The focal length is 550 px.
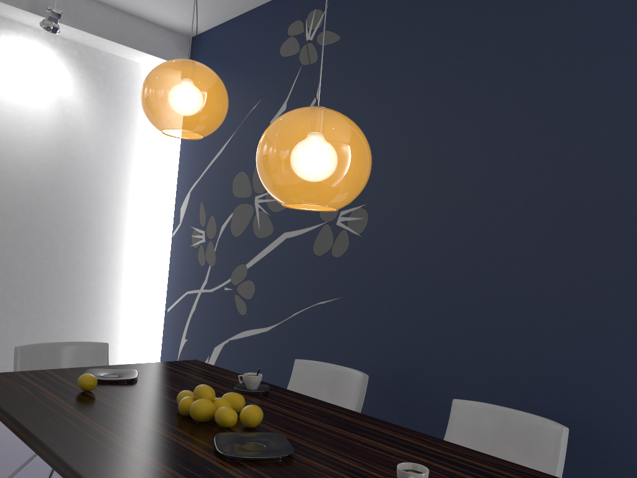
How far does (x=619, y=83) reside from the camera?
253 centimetres

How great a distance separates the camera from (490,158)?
296 cm

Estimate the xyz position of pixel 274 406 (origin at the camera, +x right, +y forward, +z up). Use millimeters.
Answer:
(-177, 2200, -666)

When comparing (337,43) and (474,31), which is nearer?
(474,31)

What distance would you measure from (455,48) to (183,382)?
92.4 inches

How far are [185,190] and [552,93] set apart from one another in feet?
11.4

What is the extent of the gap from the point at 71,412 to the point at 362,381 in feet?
4.92

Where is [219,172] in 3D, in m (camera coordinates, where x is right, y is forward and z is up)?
(-0.87, 4.83, 0.59)

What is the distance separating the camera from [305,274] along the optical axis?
154 inches

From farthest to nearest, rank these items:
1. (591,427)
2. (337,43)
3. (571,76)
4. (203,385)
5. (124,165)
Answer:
(124,165) > (337,43) > (571,76) > (591,427) > (203,385)

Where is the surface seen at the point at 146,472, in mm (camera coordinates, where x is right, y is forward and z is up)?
(-445, 1428, -603)

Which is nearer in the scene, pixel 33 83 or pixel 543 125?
pixel 543 125

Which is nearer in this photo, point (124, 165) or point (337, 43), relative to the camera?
point (337, 43)

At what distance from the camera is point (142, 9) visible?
192 inches

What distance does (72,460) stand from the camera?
4.82ft

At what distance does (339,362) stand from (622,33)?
2.41 m

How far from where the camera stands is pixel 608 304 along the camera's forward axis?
8.12 feet

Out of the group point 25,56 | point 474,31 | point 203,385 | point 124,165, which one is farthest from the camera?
point 124,165

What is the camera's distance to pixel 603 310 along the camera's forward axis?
2.49 metres

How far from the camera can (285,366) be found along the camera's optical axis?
13.1ft

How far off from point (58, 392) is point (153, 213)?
11.6ft

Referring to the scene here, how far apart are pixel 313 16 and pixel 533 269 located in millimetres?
2530

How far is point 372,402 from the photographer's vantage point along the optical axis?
3383mm
